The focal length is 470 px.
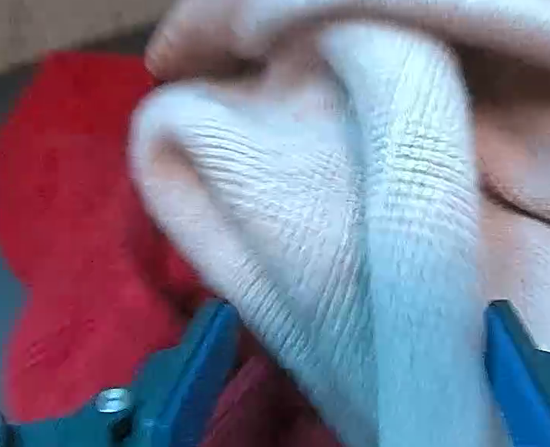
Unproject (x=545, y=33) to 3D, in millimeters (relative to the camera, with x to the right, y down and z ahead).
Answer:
(81, -57, 119)

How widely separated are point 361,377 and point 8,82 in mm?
339

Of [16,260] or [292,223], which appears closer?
[292,223]

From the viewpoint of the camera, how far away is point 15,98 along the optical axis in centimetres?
31.2

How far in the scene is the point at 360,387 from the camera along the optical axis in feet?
0.385

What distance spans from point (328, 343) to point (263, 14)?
101 millimetres

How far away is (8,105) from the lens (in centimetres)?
30.8

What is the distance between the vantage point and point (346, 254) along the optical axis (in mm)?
120

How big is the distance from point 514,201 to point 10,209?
28.1 cm

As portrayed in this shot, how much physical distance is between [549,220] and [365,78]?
0.093 meters

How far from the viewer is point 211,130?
0.456ft

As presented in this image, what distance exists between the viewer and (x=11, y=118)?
30.2cm

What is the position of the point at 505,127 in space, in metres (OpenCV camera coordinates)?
(0.083, -0.034, 0.156)

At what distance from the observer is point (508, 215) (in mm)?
162

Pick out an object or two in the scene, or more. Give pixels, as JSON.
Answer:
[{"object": "red knitted garment", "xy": [75, 195]}, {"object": "white ribbed garment", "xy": [412, 195]}]

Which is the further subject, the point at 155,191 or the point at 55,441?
the point at 155,191

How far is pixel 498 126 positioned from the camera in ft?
0.514
